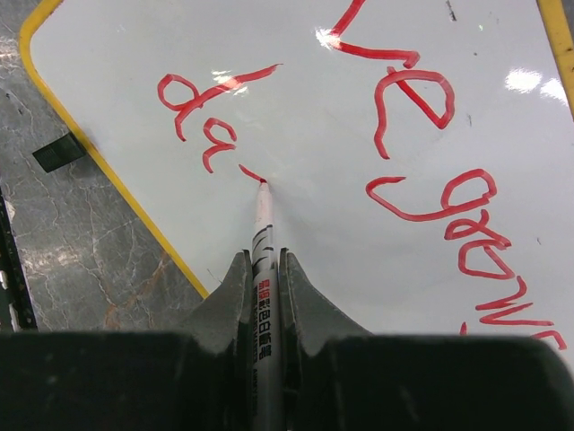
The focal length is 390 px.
Please tell me the depth of point [550, 57] as seen from the camera. Report lengths in inches. Digits only.
5.5
Guess how far point [387, 65] is from the lens. Report lengths in inches. Digits only.
6.1
From where this photo was taken, how far away is the white marker at [265, 243] in inches? Digits only.
5.9
